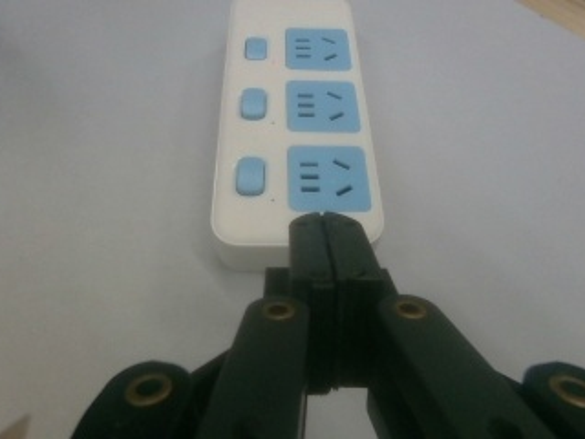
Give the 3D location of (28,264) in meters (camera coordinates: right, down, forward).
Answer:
(-0.120, 0.020, 0.178)

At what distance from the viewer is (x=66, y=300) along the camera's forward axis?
6.72 inches

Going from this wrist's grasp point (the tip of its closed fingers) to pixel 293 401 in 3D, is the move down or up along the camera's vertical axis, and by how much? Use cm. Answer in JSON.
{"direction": "down", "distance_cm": 1.8}

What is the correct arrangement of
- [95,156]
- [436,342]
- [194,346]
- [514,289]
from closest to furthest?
[436,342] < [194,346] < [514,289] < [95,156]

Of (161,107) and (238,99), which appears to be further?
(161,107)

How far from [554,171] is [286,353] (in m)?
0.222

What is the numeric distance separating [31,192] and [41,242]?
30mm

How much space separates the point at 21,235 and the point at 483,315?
217mm

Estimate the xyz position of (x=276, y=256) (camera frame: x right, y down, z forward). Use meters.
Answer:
(-0.006, 0.016, 0.167)

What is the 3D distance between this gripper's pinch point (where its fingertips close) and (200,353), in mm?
84

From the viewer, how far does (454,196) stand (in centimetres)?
20.9

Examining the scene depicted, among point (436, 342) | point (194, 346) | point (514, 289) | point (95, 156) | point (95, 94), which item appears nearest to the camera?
point (436, 342)

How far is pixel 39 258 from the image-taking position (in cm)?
17.9

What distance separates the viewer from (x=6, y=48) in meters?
0.244

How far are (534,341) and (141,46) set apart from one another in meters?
0.272

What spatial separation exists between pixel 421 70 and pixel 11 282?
0.255 meters

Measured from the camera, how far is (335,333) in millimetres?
80

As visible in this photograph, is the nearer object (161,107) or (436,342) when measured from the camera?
(436,342)

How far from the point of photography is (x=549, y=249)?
0.646 ft

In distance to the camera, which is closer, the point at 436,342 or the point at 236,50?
the point at 436,342

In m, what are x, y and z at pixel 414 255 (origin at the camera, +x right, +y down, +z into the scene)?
(0.058, 0.017, 0.191)

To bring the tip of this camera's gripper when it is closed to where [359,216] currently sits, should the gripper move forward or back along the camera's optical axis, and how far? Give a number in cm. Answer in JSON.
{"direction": "forward", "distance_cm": 5.2}

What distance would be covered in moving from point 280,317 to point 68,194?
16.9 centimetres

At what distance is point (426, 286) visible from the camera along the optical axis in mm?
184

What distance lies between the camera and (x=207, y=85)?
23.8 cm

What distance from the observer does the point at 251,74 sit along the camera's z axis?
20.3cm

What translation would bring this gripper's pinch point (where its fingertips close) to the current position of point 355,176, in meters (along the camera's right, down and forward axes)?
(0.020, -0.025, 0.062)
